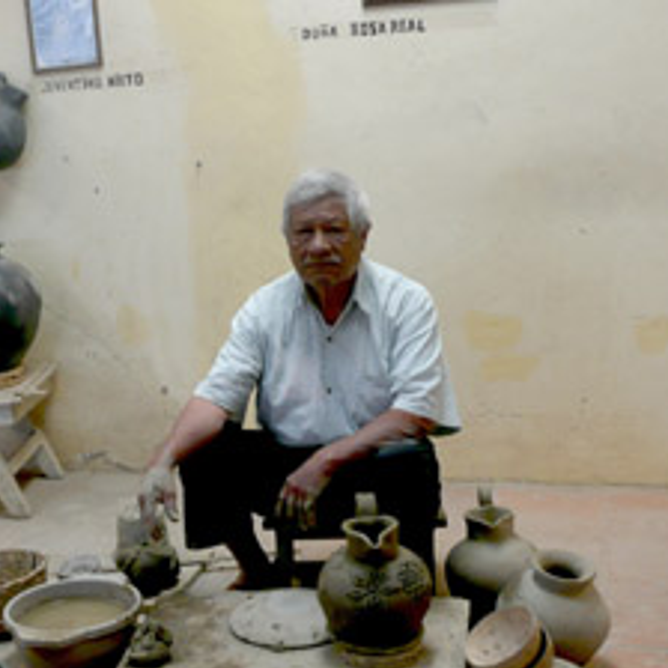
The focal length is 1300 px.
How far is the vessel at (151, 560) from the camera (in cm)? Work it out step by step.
Endpoints: (142, 516), (142, 595)
True size ≈ 18.5 cm
Size in the image = 595 - 516 = 79 px
Depth = focal length * true size / size in the image = 1300 * 18.5 / 79 = 304.4 cm
